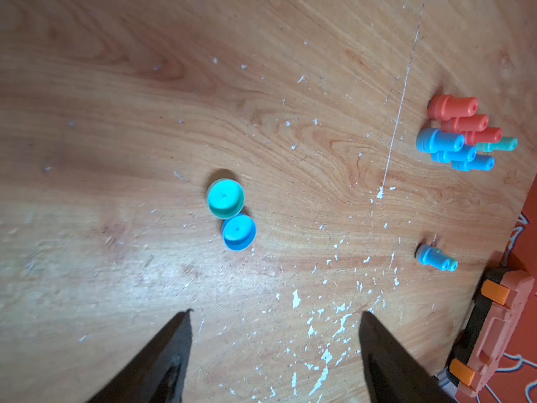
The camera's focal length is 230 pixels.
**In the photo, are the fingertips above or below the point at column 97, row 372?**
Above

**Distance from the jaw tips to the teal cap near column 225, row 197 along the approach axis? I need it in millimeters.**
Approximately 81 mm

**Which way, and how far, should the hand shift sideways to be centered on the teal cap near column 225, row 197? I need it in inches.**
1.3 in left

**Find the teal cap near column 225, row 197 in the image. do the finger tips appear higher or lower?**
Lower

